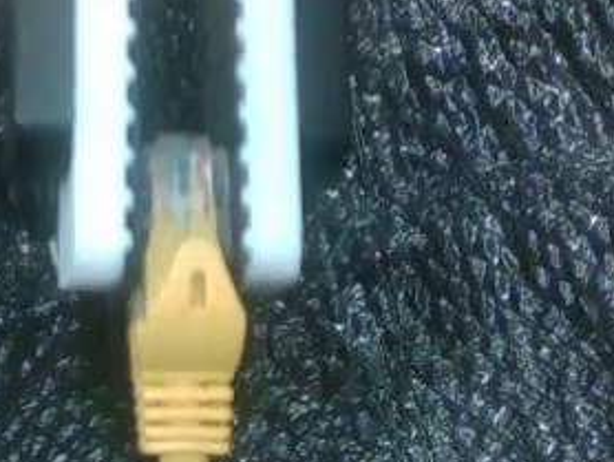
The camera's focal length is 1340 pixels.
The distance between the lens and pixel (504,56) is 18 in.
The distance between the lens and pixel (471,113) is 18 in.
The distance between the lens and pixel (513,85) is 18 in.
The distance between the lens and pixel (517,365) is 17 in.
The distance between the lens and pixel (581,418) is 16 in.
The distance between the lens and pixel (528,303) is 17 in.
